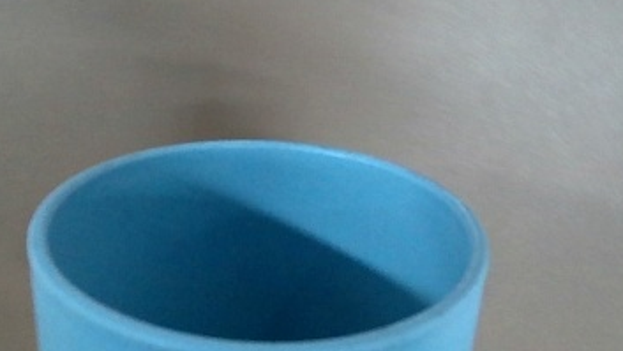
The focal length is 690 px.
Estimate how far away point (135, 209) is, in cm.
14.0
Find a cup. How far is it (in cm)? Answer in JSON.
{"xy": [258, 306], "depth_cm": 16.0}
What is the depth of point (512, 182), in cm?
24.3
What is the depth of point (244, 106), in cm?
24.4
